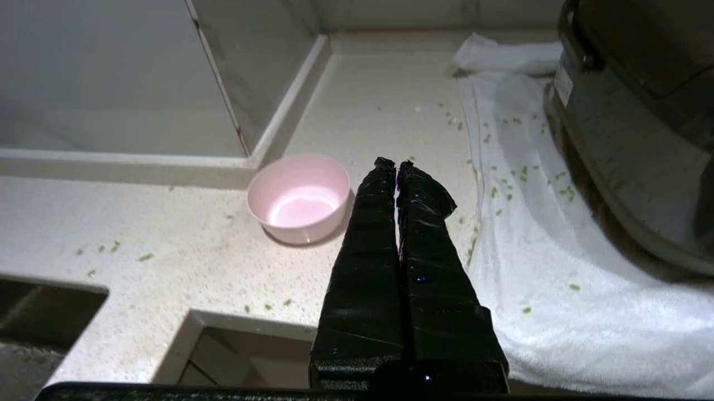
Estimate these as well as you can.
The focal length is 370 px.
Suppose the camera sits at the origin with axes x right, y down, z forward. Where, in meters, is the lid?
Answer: (0.242, -0.136, 0.297)
